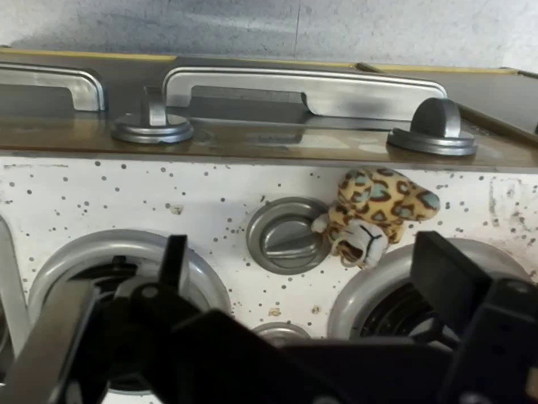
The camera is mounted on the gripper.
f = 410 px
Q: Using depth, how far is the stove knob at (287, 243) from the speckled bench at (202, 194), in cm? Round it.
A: ~6 centimetres
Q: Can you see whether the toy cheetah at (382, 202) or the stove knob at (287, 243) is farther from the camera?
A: The stove knob is farther.
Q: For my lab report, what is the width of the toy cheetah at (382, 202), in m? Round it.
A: The toy cheetah at (382, 202): about 0.05 metres.
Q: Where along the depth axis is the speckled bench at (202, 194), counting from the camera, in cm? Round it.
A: About 24 centimetres.
